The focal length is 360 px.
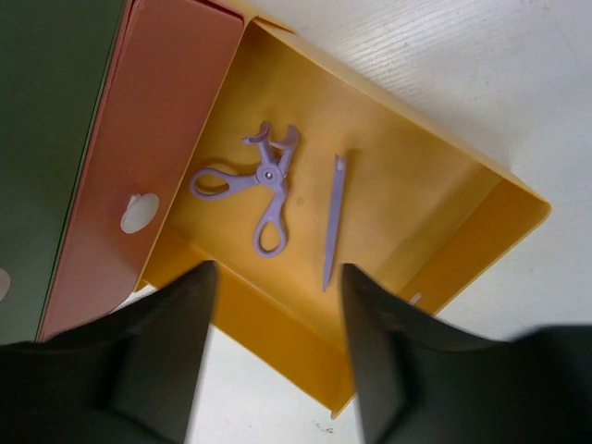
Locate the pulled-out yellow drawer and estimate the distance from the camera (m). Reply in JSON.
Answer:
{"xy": [277, 318], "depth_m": 0.283}

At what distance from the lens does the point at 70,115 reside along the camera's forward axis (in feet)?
0.33

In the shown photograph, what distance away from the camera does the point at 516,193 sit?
0.18 metres

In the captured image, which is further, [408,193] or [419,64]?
[408,193]

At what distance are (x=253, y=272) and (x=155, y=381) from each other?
0.20m

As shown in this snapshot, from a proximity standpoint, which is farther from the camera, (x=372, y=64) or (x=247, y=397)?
(x=247, y=397)

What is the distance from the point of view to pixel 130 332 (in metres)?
0.08

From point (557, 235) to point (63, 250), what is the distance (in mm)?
258

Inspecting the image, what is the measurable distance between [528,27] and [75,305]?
26.5 cm

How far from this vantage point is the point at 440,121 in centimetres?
21.3

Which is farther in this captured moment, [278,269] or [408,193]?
[278,269]

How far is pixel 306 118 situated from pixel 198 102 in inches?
3.54

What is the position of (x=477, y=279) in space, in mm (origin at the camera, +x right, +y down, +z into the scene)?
(123, 35, 239)

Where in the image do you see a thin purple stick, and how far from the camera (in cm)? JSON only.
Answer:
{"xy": [332, 222], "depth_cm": 25.3}

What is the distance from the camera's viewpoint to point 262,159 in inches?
9.07

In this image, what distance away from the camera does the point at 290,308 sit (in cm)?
29.3

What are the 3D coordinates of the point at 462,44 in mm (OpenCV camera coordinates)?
(93, -100, 196)

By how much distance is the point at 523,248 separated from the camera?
0.22 meters

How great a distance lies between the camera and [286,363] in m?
0.25
